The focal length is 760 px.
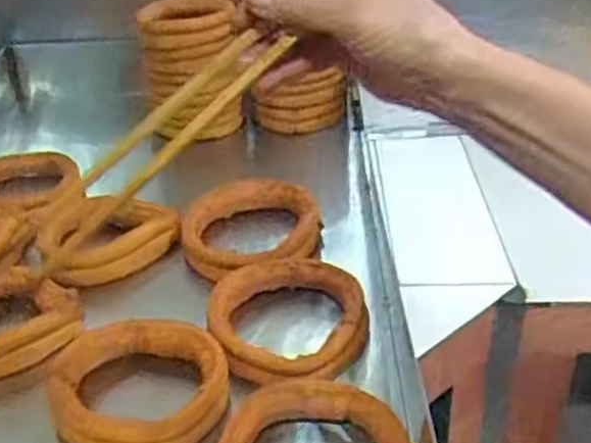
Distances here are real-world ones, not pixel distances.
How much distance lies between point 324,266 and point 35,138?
3.201 ft

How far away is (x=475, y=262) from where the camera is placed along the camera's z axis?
1.017 meters

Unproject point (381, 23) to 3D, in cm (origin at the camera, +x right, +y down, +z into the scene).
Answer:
(4.3, -10.0, 38.6)

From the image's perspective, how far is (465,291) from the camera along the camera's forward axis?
1038 mm

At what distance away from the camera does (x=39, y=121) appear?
1562 millimetres

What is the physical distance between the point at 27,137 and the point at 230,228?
749 mm

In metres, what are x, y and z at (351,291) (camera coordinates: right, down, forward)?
(0.058, 0.073, 0.791)

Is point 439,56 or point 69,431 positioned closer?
point 439,56

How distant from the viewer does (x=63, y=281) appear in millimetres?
908

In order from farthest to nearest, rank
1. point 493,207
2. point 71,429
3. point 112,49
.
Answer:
point 112,49 → point 493,207 → point 71,429

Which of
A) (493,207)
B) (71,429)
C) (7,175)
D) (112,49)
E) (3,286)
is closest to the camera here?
(71,429)

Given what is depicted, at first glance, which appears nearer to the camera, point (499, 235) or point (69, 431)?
point (69, 431)

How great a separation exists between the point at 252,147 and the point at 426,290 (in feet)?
1.579

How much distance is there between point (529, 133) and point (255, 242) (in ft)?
2.209

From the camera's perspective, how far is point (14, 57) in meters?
1.418

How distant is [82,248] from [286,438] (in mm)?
387

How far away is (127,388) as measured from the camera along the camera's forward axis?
76.6 cm

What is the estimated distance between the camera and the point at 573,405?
139.5 centimetres

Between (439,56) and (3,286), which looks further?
(3,286)

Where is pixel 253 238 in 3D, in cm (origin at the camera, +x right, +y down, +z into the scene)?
(-5.8, 2.3, 105.1)

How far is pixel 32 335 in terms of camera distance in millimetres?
770

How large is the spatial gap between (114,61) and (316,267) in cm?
81.7

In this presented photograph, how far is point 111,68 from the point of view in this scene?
149.0cm
